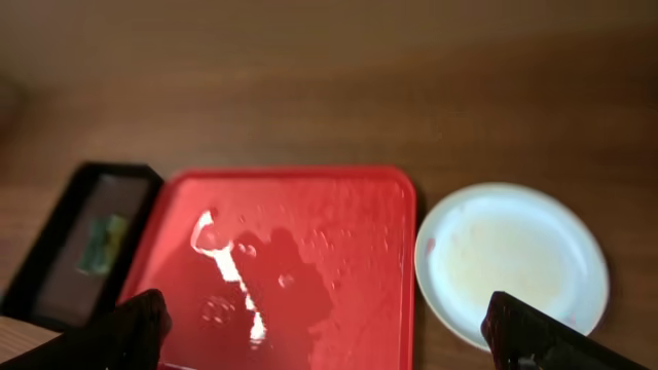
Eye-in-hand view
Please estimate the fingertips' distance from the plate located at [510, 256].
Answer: The fingertips are 35.8cm from the plate located at [510, 256].
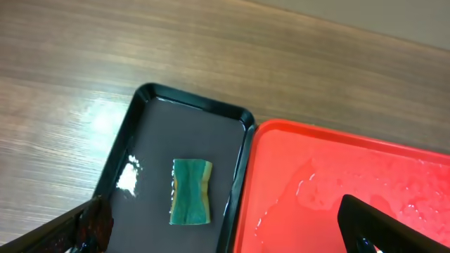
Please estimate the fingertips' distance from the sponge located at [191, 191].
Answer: The fingertips are 23.6cm from the sponge located at [191, 191].
